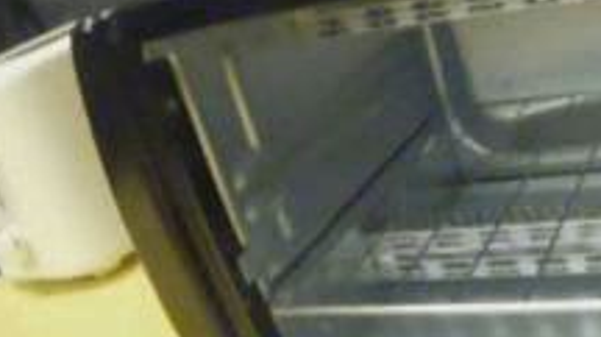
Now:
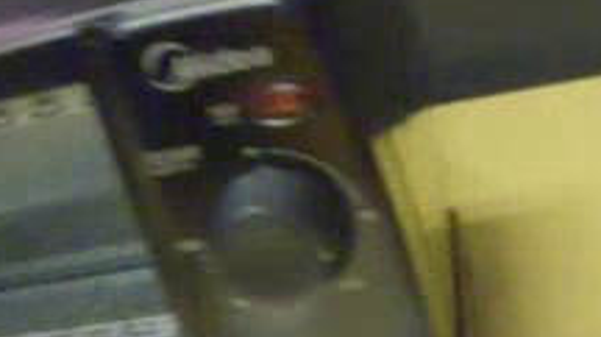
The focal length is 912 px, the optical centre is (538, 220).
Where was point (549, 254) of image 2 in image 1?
out of view
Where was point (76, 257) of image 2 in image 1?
out of view
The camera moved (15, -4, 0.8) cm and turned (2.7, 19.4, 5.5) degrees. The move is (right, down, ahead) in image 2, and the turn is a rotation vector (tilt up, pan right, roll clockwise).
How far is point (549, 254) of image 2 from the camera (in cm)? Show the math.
In image 1: out of view, so can't triangulate
Depth by eye ≈ 45.7 cm
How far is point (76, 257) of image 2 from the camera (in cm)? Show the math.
In image 1: out of view, so can't triangulate
Depth by eye ≈ 42.4 cm
